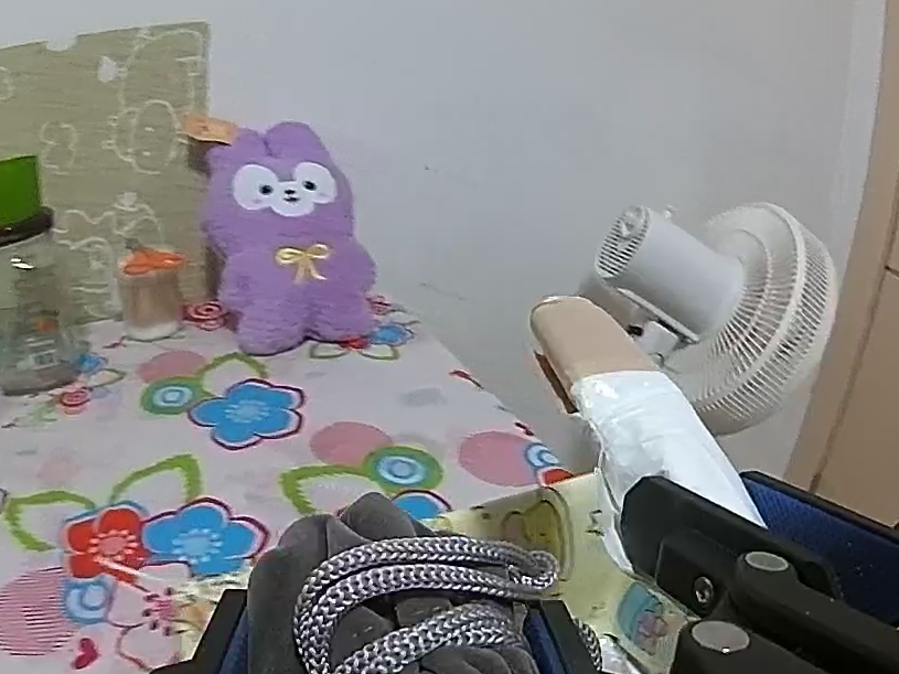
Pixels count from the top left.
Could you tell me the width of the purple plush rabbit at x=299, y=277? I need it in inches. 5 inches
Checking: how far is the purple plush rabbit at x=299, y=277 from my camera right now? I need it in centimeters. Its depth is about 55 centimeters.
